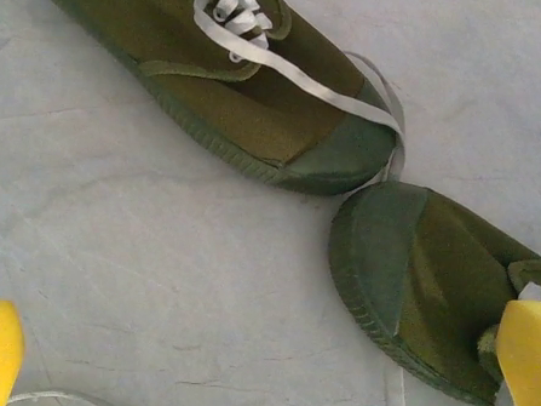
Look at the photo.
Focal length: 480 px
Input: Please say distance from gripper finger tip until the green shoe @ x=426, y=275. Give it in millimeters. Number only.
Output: 183
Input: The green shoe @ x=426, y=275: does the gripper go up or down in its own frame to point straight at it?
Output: down
